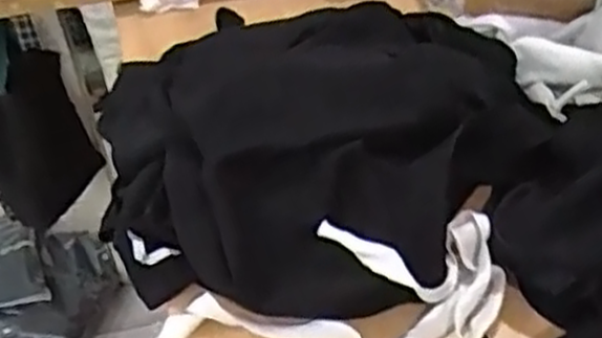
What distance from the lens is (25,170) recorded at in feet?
4.377

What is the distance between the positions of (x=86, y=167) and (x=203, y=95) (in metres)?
0.702

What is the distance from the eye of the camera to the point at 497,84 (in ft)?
2.324

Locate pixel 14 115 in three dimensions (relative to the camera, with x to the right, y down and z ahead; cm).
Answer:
(-43.4, -8.1, 126.4)

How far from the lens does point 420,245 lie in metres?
0.648

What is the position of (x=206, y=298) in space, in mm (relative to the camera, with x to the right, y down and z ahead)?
(-75, 104, 657)

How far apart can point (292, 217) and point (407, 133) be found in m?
0.119

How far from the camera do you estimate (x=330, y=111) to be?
2.263 ft

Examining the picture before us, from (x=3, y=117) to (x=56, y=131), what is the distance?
9.5cm

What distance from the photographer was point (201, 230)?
690 millimetres

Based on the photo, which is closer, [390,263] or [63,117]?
[390,263]

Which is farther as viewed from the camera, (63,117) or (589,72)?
(63,117)

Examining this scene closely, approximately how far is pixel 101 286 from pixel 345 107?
1073 mm

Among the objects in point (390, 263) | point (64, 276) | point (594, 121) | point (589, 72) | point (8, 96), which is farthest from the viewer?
point (64, 276)

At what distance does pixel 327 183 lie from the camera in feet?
2.193

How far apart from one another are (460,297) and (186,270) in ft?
0.737

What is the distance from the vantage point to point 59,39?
4.334ft

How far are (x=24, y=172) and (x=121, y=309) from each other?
37.5 cm

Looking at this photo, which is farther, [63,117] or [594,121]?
[63,117]

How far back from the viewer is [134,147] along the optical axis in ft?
2.553

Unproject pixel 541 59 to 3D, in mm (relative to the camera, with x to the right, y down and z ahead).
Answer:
(240, -110, 826)

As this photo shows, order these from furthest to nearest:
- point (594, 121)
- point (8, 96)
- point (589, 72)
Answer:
point (8, 96)
point (589, 72)
point (594, 121)

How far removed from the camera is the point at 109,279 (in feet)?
5.433
